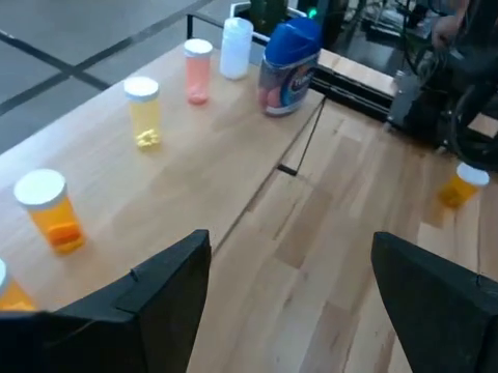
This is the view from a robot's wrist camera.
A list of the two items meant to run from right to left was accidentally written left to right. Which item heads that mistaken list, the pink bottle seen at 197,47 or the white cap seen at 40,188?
the white cap
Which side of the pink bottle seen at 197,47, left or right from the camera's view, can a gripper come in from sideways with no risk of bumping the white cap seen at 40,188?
right
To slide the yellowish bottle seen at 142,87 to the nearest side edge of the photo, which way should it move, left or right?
left
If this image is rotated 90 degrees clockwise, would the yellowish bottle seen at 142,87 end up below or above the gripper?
above
